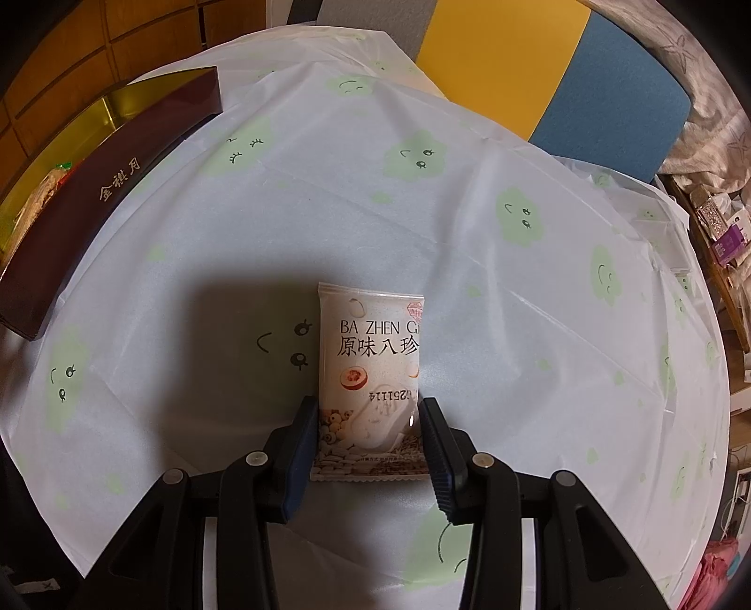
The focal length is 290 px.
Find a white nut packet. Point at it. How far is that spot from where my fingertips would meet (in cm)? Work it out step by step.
Where the fingertips would meet: pixel (371, 406), depth ≈ 12.9 cm
White nut packet: pixel (369, 430), depth ≈ 10.3 cm
Ahead = object depth - fingertip depth = 10.3 - 12.9 = -2.6 cm
Right of the fingertips ≈ -0.1 cm
Down from the fingertips ≈ 0.3 cm
Distance = sqrt(ahead^2 + right^2 + down^2) = sqrt((-2.6)^2 + (-0.1)^2 + 0.3^2) = 2.6 cm
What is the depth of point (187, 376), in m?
0.110
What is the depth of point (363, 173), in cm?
16.9
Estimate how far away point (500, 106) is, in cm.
52.9
